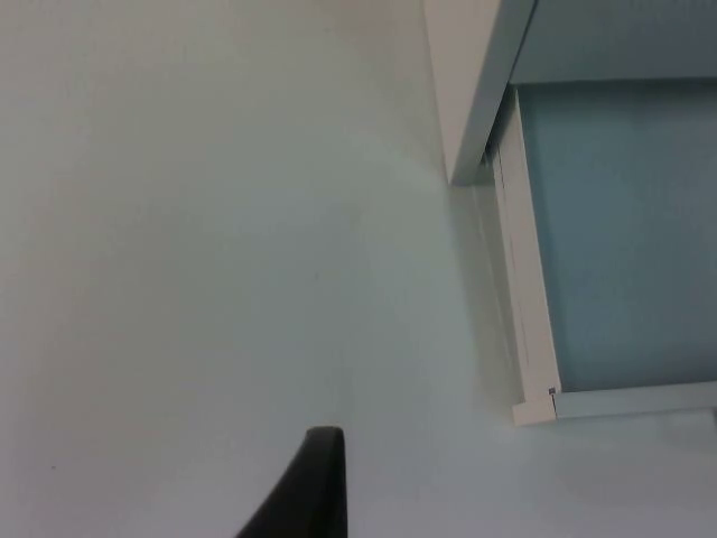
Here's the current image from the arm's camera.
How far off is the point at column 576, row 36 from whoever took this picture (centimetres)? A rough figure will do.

32

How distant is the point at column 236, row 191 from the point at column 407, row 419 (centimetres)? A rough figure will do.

18

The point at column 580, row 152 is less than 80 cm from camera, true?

Yes

